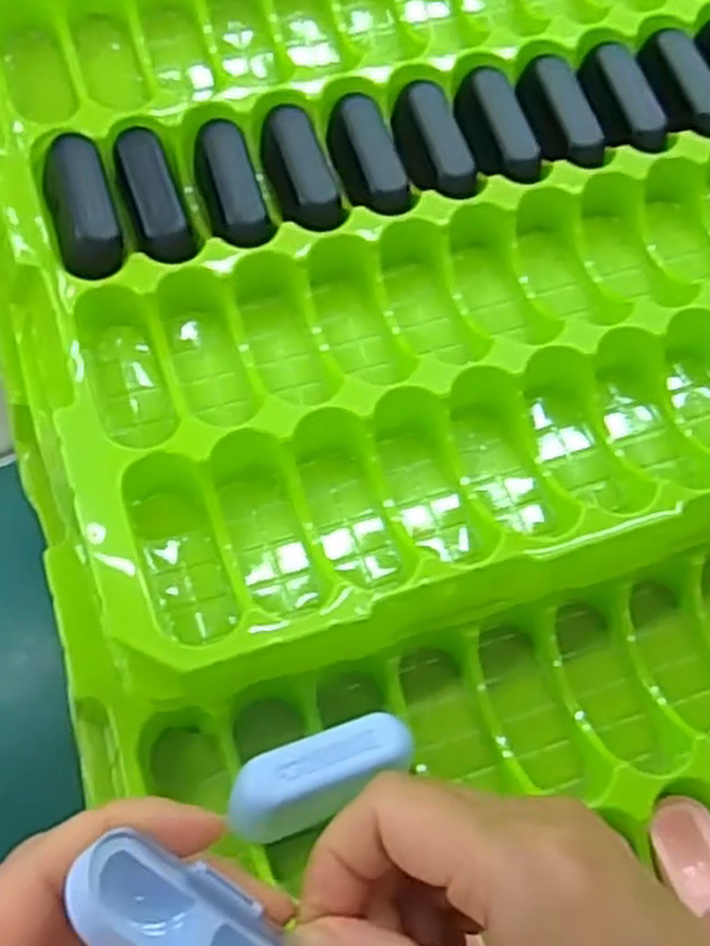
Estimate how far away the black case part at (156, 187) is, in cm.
34.8
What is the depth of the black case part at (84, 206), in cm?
34.3
